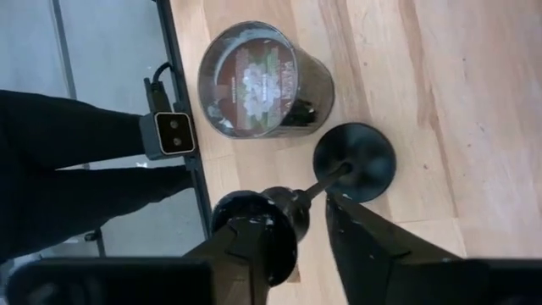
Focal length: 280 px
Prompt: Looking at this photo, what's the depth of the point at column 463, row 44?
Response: 197 millimeters

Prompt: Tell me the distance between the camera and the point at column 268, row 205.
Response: 87 millimeters

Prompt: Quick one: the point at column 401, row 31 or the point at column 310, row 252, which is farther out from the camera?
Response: the point at column 310, row 252

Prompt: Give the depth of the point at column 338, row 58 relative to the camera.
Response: 234 millimeters

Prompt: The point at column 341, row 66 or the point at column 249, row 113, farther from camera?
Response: the point at column 341, row 66

